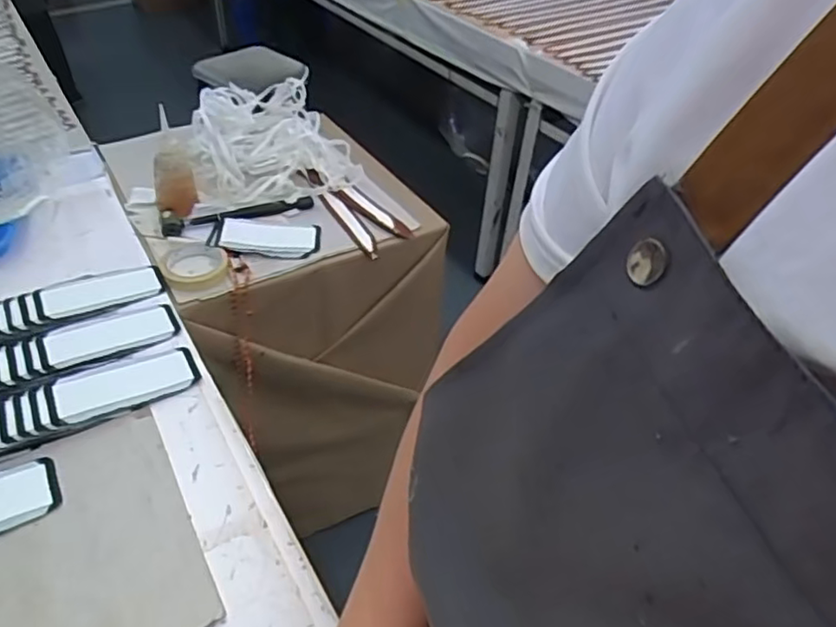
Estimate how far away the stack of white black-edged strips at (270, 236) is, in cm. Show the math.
Edge pixels: (209, 234), (320, 244)
Real size ≈ 17.0 cm
Size in the image = sqrt((320 - 209)^2 + (244 - 234)^2) = 111 px
Focal length ≈ 640 px
Distance from the camera = focal length * real size / size in the image = 640 * 17.0 / 111 = 98.0 cm
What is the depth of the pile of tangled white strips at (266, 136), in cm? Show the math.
Edge pixels: (190, 145), (349, 146)
Real size ≈ 27.5 cm
Size in the image = sqrt((349 - 190)^2 + (146 - 145)^2) = 159 px
Distance from the camera = focal length * real size / size in the image = 640 * 27.5 / 159 = 110.7 cm
